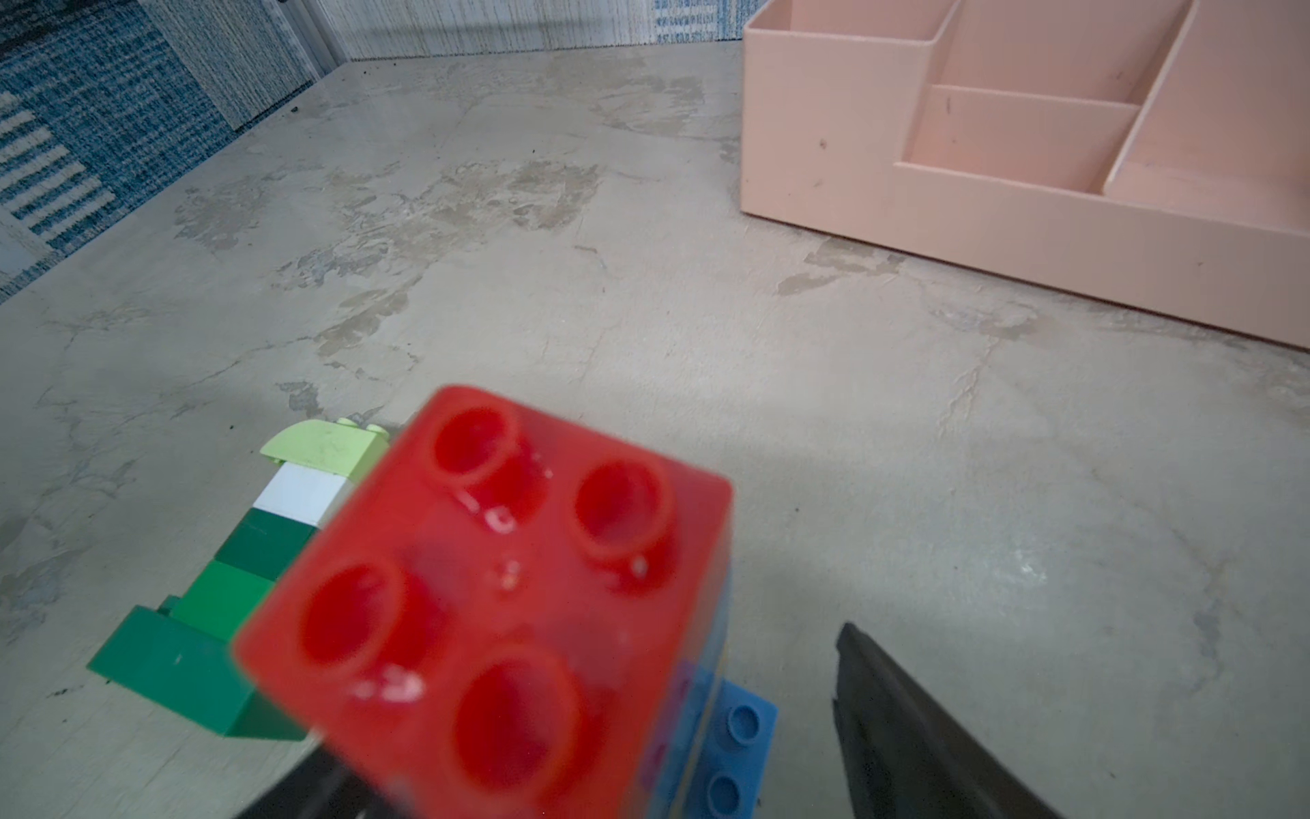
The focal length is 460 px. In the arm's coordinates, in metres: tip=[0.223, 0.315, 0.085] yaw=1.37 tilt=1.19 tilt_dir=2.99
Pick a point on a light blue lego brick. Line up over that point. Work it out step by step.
Light blue lego brick: at (734, 752)
Where the gripper would land: (650, 668)
Gap right in the image ≈ 0.017 m
Gap up in the image ≈ -0.009 m
Image right, in the arm's axes = (cos(yaw), sin(yaw)) = (cos(1.37), sin(1.37)) = (0.199, 0.980)
Image up, in the arm's axes = (-sin(yaw), cos(yaw)) = (-0.980, 0.199)
Move = gap right × image right + gap up × image up = 0.017 × (0.199, 0.980) + (-0.009) × (-0.980, 0.199) = (0.012, 0.015) m
Target = tip + move = (0.223, 0.315) + (0.012, 0.015) = (0.235, 0.330) m
Distance to move = √(0.012² + 0.015²) = 0.019 m
Lined up already (within 0.02 m)? 0.019 < 0.02, so yes
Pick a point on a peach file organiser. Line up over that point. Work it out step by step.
Peach file organiser: at (1075, 146)
Where the gripper would land: (650, 668)
Gap right in the image ≈ 0.189 m
Gap up in the image ≈ 0.190 m
Image right, in the arm's axes = (cos(yaw), sin(yaw)) = (cos(1.37), sin(1.37)) = (0.199, 0.980)
Image up, in the arm's axes = (-sin(yaw), cos(yaw)) = (-0.980, 0.199)
Move = gap right × image right + gap up × image up = 0.189 × (0.199, 0.980) + 0.190 × (-0.980, 0.199) = (-0.149, 0.223) m
Target = tip + move = (0.223, 0.315) + (-0.149, 0.223) = (0.074, 0.538) m
Distance to move = √((-0.149)² + 0.223²) = 0.268 m
Lined up already (within 0.02 m)? 0.268 ≥ 0.02, so no
